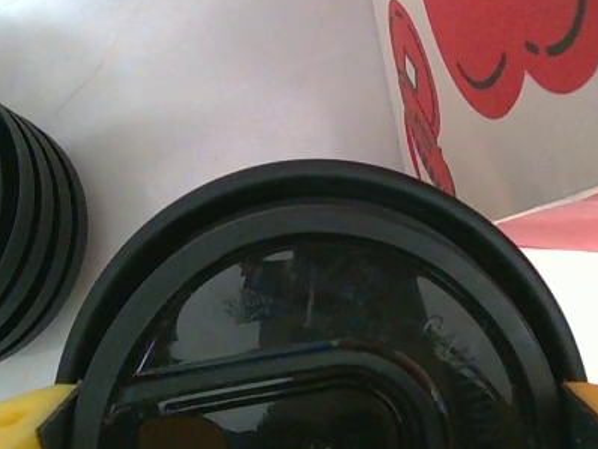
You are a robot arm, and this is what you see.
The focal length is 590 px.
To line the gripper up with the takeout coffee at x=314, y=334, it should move 0.0 inches to the left and 0.7 inches up.
